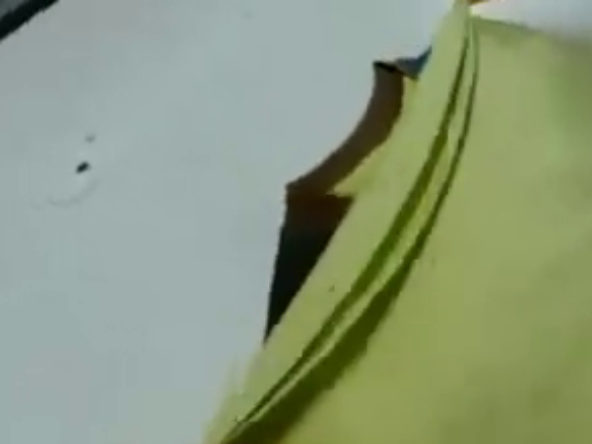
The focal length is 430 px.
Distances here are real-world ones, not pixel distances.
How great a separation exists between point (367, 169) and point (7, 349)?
0.193 meters

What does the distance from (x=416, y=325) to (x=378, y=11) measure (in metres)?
0.303

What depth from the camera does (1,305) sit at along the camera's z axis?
0.608 feet

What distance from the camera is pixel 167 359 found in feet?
0.509

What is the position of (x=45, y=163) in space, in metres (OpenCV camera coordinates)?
(-0.178, -0.046, 0.272)

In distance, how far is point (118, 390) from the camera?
0.485ft

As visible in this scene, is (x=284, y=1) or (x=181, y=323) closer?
(x=181, y=323)

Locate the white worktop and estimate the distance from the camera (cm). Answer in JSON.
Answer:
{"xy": [31, 301], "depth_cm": 18.4}

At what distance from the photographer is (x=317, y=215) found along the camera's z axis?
0.188 m

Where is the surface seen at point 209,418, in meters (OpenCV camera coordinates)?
(-0.028, 0.069, 0.137)

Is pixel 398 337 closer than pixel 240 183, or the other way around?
pixel 398 337

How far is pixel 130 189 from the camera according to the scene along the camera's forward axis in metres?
0.231

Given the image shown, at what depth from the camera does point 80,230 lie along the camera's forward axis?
214 millimetres

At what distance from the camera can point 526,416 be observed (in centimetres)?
10.7

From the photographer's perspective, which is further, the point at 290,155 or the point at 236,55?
the point at 236,55

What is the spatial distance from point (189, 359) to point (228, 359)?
1.5cm

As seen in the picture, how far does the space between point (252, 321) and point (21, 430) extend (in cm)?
10.9

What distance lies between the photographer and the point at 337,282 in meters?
0.148
